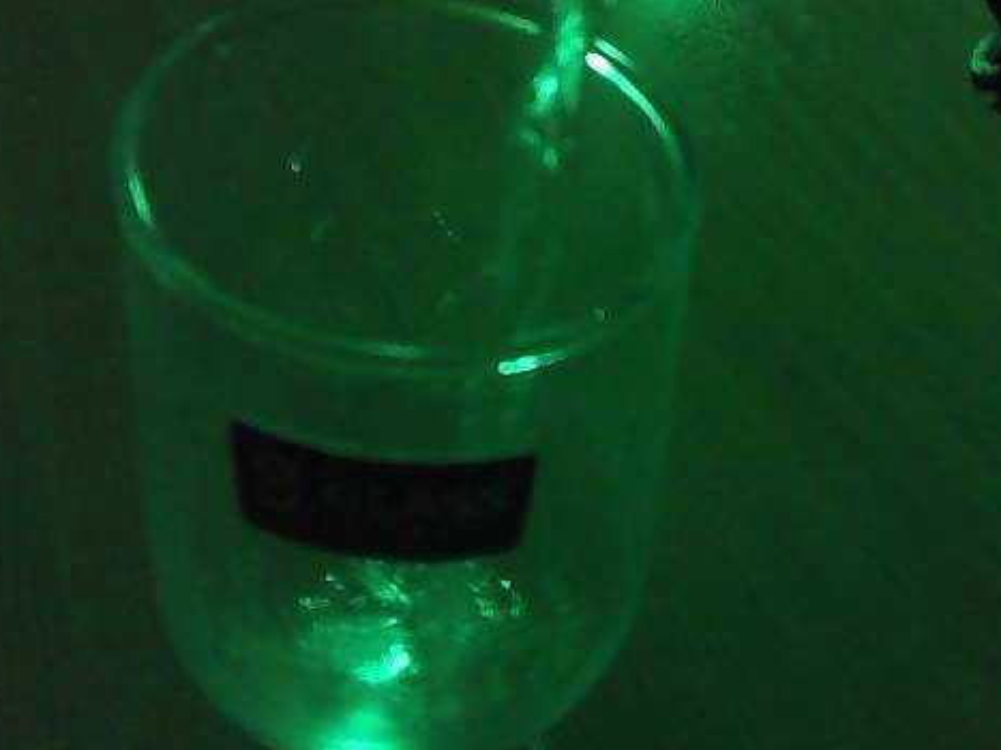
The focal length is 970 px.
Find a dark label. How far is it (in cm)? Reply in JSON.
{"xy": [378, 491], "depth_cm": 9.1}
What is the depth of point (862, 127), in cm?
49.1
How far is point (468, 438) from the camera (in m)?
0.090
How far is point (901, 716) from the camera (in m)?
0.308
